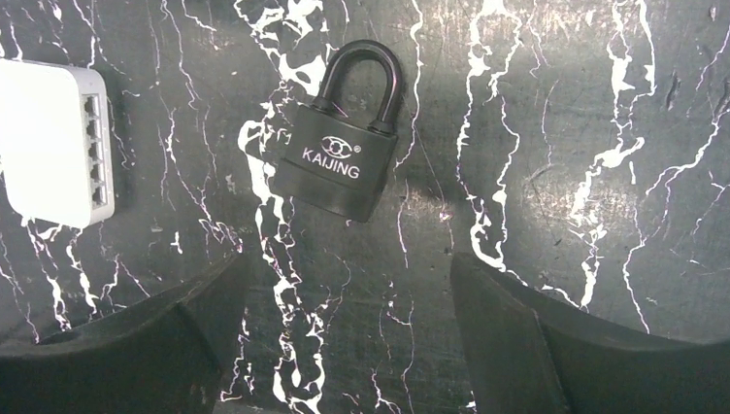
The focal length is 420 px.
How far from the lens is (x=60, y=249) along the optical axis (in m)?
0.32

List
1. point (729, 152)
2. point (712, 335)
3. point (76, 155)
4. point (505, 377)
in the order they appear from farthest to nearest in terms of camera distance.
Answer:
point (76, 155) > point (712, 335) > point (729, 152) > point (505, 377)

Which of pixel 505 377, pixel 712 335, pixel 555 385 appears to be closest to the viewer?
pixel 555 385

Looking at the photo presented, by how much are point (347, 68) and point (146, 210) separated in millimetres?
173

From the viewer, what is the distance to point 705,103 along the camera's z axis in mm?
195

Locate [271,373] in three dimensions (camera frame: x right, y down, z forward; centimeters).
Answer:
(-6.8, 12.1, 30.3)

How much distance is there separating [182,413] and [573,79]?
0.21m

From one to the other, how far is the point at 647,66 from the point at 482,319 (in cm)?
16.1

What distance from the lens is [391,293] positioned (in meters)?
0.26

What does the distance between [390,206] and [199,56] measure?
5.65 inches

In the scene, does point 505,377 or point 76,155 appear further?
point 76,155

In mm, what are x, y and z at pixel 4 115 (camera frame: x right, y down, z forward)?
(-234, -60, 264)

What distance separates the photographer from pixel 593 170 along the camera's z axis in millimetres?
214

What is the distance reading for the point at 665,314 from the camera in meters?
0.23

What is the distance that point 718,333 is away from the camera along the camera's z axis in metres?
0.22

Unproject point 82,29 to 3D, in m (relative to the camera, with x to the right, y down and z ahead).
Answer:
(-0.179, -0.112, 0.259)

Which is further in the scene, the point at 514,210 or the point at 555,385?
the point at 514,210

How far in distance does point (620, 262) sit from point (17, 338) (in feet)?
1.55

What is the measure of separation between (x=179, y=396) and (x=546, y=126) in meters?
0.20

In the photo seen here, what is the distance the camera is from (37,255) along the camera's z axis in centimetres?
32.6

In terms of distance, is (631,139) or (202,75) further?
(202,75)

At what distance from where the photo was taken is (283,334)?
290mm

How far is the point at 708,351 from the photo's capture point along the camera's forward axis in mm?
45
